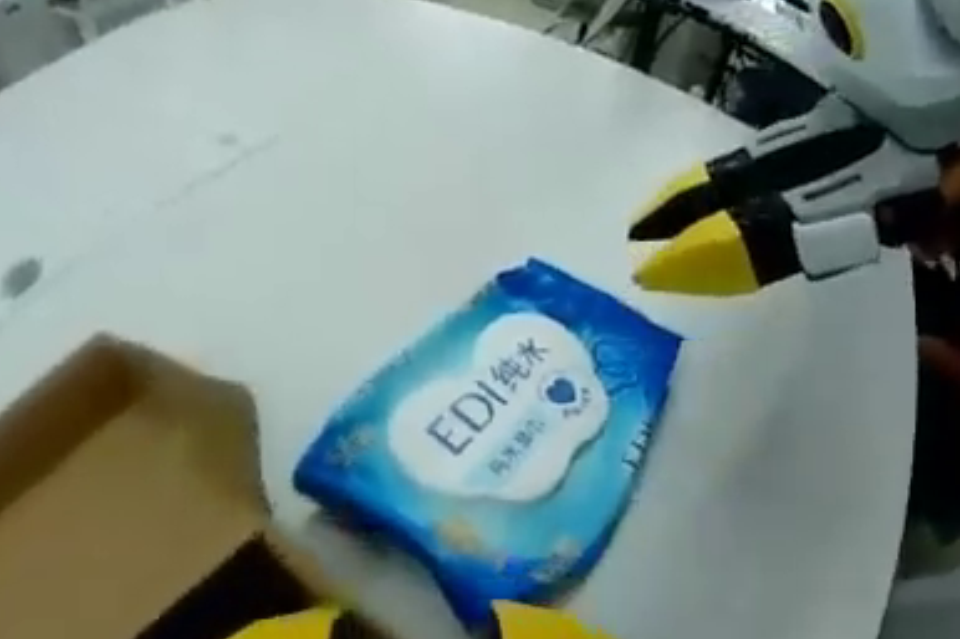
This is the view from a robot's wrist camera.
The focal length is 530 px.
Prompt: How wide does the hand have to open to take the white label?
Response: Approx. 61 mm

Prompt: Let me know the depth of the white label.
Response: Approx. 220 mm

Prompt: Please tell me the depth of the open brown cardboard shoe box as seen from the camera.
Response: Approx. 168 mm

